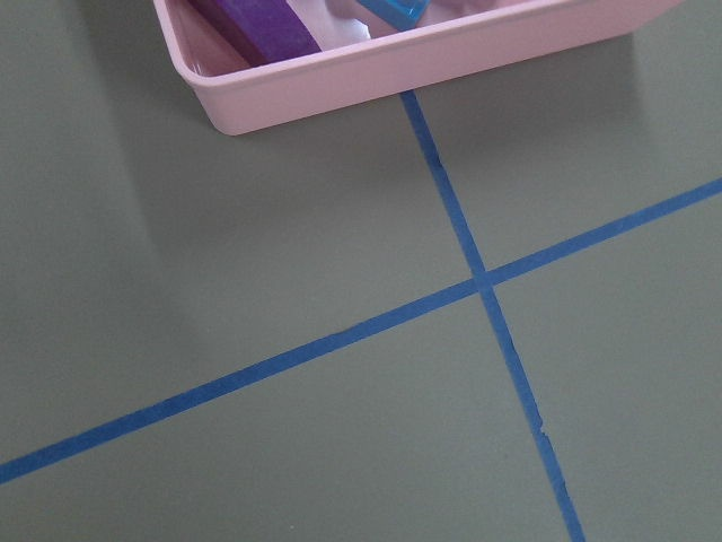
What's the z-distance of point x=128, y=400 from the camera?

29.8 cm

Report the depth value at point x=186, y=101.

31.4 cm

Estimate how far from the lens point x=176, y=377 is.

30.3 cm

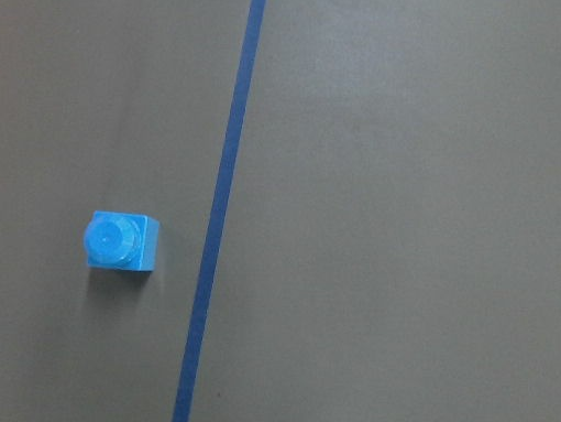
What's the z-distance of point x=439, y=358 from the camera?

32.6 cm

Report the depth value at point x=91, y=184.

32.8 cm

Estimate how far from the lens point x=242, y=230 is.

33.0 cm

